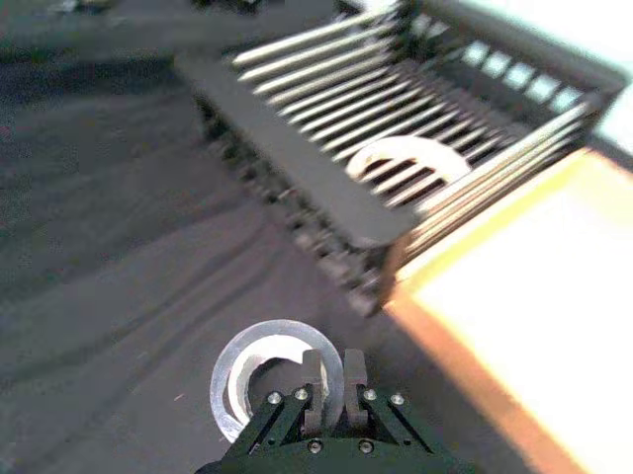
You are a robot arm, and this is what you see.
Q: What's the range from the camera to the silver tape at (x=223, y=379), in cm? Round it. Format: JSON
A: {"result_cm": 18}
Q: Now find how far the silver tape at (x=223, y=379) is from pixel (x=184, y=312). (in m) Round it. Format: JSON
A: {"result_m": 0.08}
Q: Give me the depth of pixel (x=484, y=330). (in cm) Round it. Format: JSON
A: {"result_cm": 25}
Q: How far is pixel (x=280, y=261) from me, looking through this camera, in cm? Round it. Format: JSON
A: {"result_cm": 28}
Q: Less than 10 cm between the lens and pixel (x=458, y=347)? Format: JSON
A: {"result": false}
